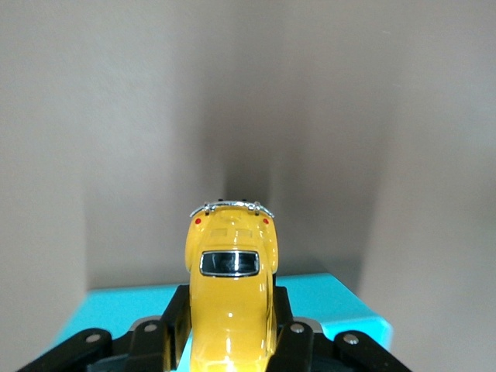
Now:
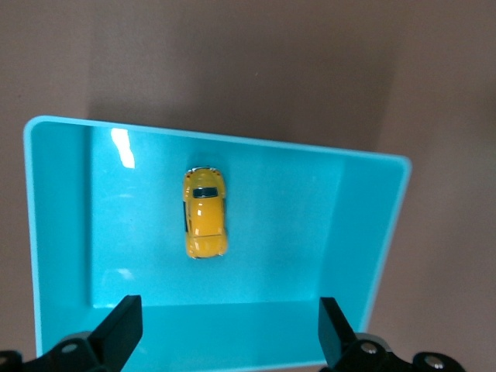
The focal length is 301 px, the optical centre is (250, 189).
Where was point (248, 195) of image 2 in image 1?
hidden
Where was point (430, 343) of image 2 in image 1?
out of view
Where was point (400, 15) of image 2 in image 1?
[377, 152]
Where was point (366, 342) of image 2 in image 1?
on the gripper
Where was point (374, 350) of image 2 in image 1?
on the gripper
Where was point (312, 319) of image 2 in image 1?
out of view
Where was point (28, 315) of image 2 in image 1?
out of view
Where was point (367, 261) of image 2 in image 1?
out of view
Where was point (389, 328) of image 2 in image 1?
out of view
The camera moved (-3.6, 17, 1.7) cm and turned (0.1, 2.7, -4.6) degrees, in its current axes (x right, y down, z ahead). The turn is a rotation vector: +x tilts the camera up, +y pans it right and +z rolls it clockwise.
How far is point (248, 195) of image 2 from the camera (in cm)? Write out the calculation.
Same point in image 1: hidden, so can't triangulate
Depth ≈ 36.1 cm
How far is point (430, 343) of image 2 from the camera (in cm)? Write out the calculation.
Same point in image 1: out of view, so can't triangulate
Depth ≈ 52.3 cm
